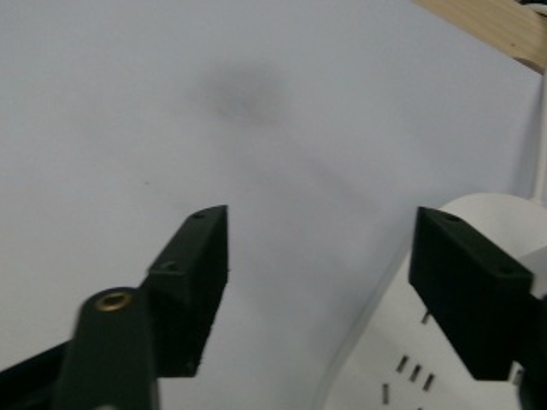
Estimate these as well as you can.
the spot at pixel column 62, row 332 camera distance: 18.5 cm
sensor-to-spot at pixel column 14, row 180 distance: 21.7 cm
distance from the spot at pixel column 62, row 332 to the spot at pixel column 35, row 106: 14.4 cm
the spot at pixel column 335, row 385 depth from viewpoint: 15.2 cm
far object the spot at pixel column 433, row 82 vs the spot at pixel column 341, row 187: the spot at pixel column 433, row 82
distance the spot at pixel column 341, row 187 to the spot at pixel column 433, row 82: 10.9 cm
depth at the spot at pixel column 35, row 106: 23.8 cm
